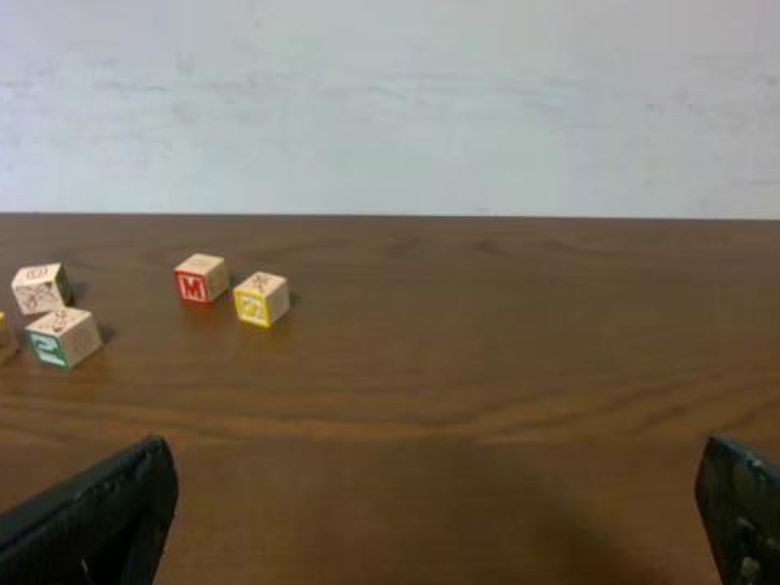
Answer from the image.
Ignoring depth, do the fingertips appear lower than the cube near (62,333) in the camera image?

Yes

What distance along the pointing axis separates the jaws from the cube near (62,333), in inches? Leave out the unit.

9.4

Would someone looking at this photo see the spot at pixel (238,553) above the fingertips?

No

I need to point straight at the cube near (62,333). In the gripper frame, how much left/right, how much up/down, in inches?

left 9.9, down 4.1

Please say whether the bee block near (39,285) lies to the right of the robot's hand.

No

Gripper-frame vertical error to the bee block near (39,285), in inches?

down 3.7

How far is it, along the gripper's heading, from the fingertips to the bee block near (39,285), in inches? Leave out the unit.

11.8

